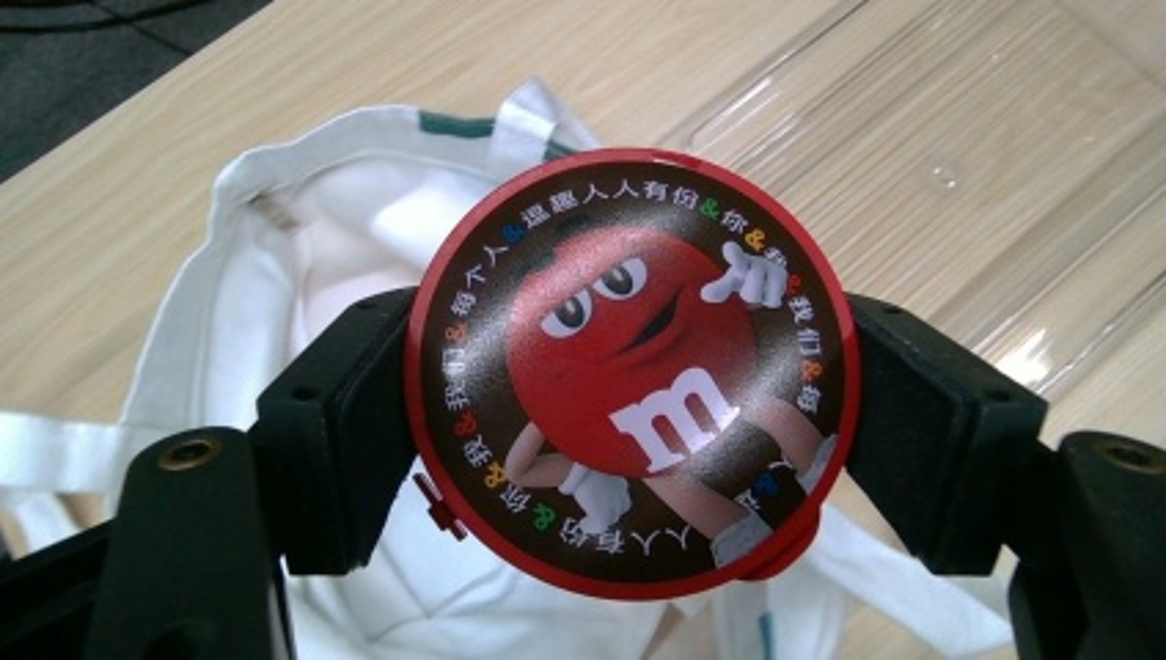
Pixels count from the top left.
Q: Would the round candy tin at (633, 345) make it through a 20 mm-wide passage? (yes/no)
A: No.
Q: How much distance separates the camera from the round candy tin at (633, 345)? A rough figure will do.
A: 8 cm.
